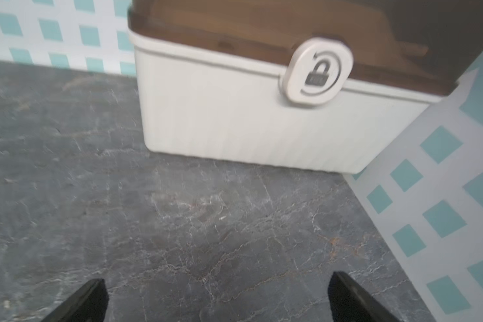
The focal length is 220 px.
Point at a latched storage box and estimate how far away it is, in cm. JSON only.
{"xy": [243, 117], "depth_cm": 23.5}
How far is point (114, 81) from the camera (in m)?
0.375
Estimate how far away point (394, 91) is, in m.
0.211
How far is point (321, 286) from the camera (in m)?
0.212
